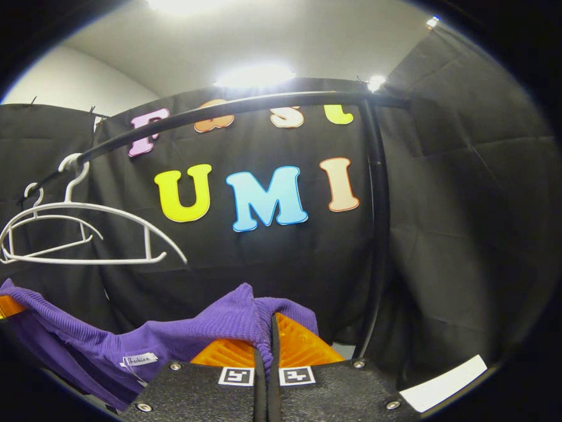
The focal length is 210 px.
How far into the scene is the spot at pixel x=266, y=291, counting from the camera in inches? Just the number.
37
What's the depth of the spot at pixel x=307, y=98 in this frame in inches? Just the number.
7
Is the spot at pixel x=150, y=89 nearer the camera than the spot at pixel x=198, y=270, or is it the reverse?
spot at pixel x=198, y=270
